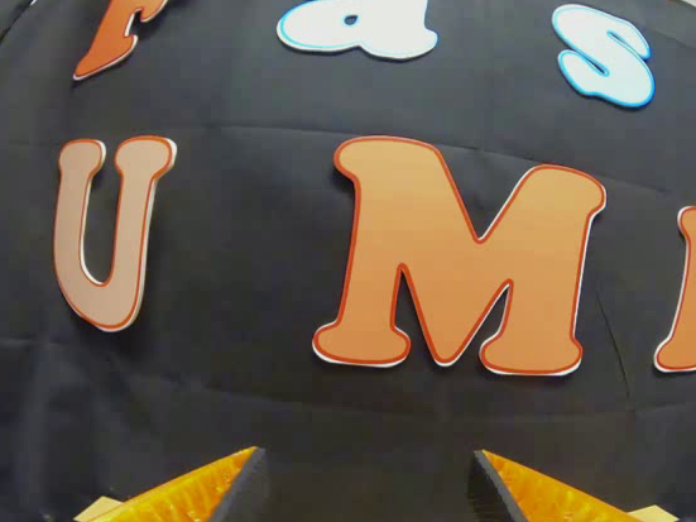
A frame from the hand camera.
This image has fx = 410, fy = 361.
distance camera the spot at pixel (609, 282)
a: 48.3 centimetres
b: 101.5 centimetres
a

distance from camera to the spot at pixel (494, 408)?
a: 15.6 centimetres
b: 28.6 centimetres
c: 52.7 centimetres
c

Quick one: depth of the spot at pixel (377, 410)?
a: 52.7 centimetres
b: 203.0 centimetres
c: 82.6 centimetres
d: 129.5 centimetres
a

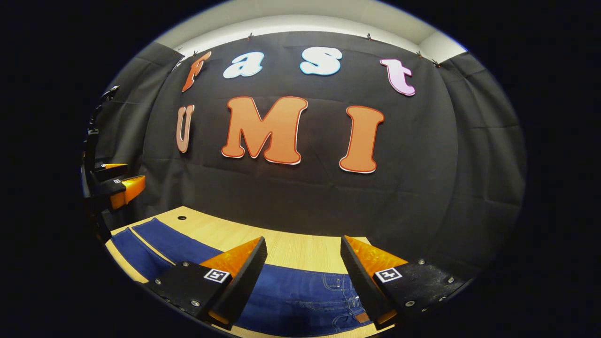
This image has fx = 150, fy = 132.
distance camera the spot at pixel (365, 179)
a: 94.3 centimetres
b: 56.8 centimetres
b

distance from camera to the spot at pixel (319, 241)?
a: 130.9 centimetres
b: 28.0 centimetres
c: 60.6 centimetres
c

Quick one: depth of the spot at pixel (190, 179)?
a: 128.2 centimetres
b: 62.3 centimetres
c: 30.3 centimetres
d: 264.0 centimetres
b

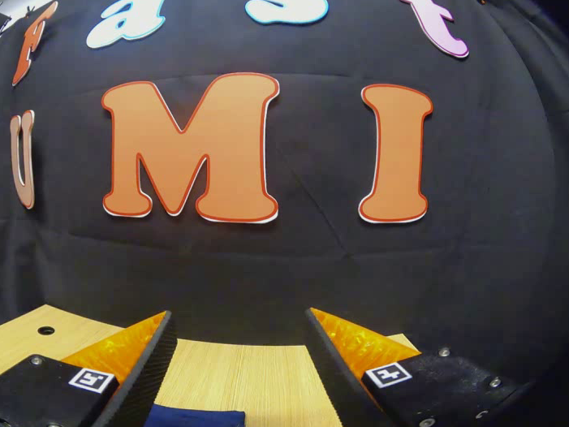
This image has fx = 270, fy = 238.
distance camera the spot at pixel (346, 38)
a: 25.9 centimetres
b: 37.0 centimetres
b

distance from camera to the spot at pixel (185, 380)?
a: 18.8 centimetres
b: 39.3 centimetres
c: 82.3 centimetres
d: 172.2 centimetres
b

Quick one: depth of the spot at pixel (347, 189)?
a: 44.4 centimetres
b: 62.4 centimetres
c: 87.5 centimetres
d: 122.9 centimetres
a

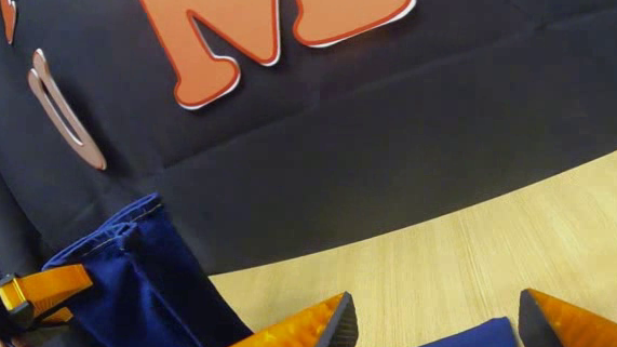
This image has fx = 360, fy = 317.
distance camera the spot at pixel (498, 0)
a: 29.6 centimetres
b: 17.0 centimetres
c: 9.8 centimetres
a

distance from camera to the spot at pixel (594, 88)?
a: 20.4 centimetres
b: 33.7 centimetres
b

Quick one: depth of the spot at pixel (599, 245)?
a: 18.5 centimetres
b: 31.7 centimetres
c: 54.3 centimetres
b

